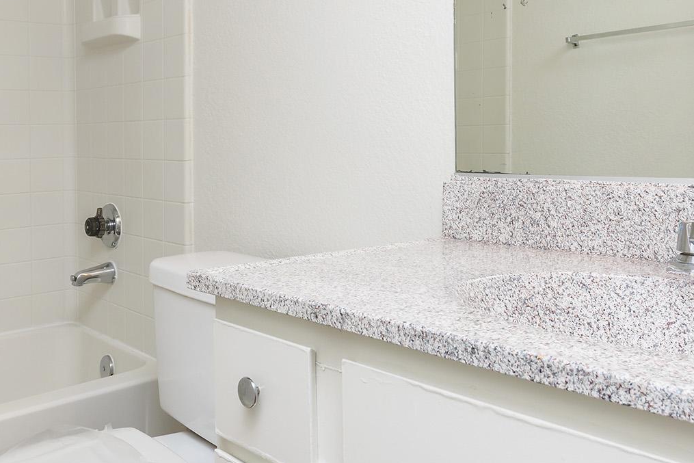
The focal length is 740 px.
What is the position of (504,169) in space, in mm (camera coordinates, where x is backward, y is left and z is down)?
(-1200, -246, -104)

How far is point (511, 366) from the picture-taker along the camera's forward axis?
597 mm

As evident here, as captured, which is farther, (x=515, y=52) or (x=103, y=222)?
(x=103, y=222)

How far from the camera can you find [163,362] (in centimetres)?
161

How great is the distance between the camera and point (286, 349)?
806 millimetres

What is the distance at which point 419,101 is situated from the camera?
1.29 meters

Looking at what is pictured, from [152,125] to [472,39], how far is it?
1073 mm

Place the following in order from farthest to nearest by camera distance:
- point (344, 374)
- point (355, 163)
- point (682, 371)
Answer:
point (355, 163) > point (344, 374) > point (682, 371)

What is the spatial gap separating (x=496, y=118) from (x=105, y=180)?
143 cm

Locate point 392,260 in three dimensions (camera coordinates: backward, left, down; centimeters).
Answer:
(-102, -6, 3)

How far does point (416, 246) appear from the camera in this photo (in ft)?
3.80

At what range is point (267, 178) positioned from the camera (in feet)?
5.35

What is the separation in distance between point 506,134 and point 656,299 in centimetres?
39

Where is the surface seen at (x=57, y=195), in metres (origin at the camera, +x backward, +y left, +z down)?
(-2.39, 0.98, -0.12)

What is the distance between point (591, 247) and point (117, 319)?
1528 mm

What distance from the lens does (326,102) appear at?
1464mm

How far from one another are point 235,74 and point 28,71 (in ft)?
3.26

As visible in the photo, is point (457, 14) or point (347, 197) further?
point (347, 197)

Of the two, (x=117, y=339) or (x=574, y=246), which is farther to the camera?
(x=117, y=339)

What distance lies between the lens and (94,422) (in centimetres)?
177

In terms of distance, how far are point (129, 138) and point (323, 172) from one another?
847 millimetres

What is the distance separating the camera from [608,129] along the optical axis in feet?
3.60

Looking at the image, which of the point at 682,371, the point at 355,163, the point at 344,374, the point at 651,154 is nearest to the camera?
the point at 682,371
